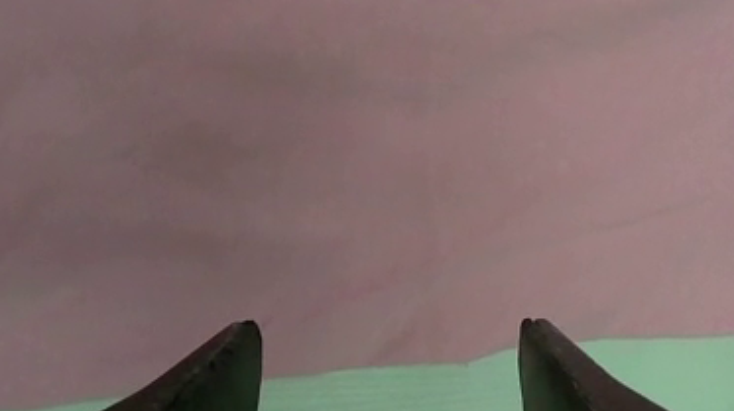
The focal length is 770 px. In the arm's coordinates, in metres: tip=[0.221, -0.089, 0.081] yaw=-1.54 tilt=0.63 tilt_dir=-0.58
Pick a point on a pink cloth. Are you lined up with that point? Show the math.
Pink cloth: pixel (378, 40)
Going straight down, the gripper lands at: (298, 206)
Gap right in the image ≈ 0.024 m
Gap up in the image ≈ 0.044 m
Image right, in the arm's axes = (cos(yaw), sin(yaw)) = (cos(-1.54), sin(-1.54)) = (0.031, -1.000)
Image up, in the arm's axes = (-sin(yaw), cos(yaw)) = (1.000, 0.031)
Move = gap right * image right + gap up * image up = 0.024 * (0.031, -1.000) + 0.044 * (1.000, 0.031) = (0.045, -0.023) m
New position = tip + move = (0.221, -0.089) + (0.045, -0.023) = (0.266, -0.112) m
Length of the move = sqrt(0.045^2 + (-0.023)^2) = 0.051 m
Lined up (within 0.02 m)? 0.051 >= 0.02, so no
